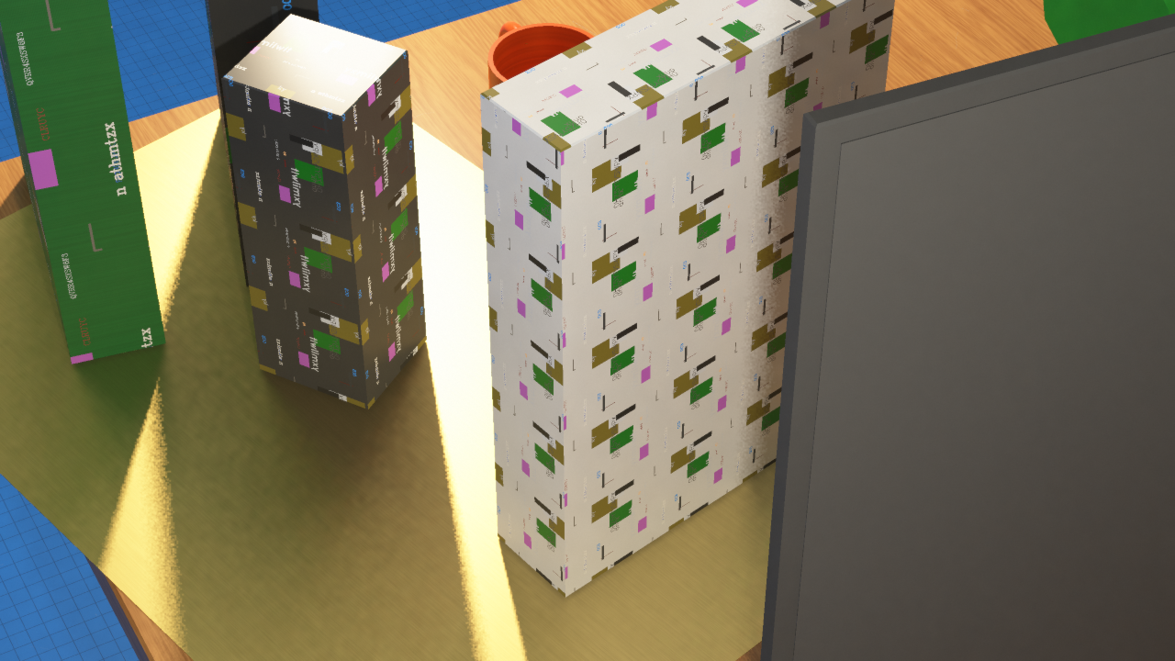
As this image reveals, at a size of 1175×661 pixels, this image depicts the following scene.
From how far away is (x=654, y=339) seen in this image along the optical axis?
111.2cm

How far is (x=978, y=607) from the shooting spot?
2.855ft

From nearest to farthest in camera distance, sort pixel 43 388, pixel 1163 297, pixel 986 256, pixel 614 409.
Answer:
pixel 986 256 < pixel 1163 297 < pixel 614 409 < pixel 43 388

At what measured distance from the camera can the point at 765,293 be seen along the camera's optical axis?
1157 mm

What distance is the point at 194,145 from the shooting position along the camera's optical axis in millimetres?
1464

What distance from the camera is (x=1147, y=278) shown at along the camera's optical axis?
78.3 cm

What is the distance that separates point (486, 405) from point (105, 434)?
21.2 cm

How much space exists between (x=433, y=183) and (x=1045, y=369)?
699mm

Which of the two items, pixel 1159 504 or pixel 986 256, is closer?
pixel 986 256

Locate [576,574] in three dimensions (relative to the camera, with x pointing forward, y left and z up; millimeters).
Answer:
(1179, 5, -125)

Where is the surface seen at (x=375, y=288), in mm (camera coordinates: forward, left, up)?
(1245, 115, 23)

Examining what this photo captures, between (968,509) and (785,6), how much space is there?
1.067 feet

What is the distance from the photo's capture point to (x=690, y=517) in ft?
4.02

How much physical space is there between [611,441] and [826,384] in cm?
39.3

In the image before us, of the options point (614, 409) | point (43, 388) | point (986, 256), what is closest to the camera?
point (986, 256)

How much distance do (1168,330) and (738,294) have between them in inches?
14.12

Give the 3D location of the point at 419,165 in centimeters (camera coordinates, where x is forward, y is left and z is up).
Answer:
(144.9, 10.6, 10.4)

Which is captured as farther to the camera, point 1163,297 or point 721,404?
point 721,404

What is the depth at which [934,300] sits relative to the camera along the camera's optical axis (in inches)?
29.32

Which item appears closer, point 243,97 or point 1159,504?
point 1159,504

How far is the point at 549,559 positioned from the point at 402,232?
204 millimetres

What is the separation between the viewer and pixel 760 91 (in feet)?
3.48

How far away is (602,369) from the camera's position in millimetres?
1096
